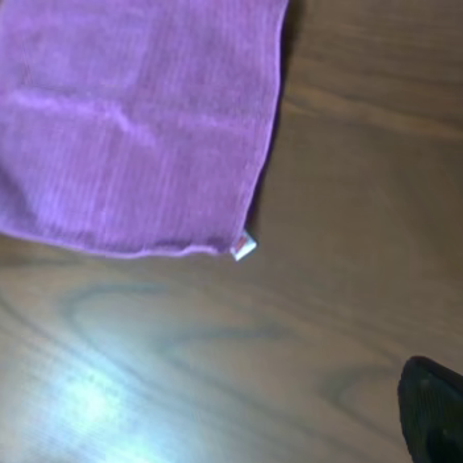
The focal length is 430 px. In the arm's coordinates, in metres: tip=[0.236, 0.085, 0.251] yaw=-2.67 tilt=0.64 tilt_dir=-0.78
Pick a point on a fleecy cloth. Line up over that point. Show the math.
Fleecy cloth: pixel (112, 157)
Going straight down, the gripper lands at: (261, 334)
Gap right in the picture ≈ -0.132 m
Gap up in the picture ≈ 0.159 m
Picture right, in the arm's axes = (cos(yaw), sin(yaw)) = (cos(-2.67), sin(-2.67)) = (-0.891, -0.454)
Picture up, in the arm's axes = (-sin(yaw), cos(yaw)) = (0.454, -0.891)
Move = gap right · picture right + gap up · picture up = -0.132 · (-0.891, -0.454) + 0.159 · (0.454, -0.891) = (0.190, -0.082) m
Goal = tip + move = (0.236, 0.085) + (0.190, -0.082) = (0.426, 0.003) m
Distance to move = √(0.190² + (-0.082)²) = 0.207 m
Already lined up (within 0.02 m)? 0.207 ≥ 0.02, so no
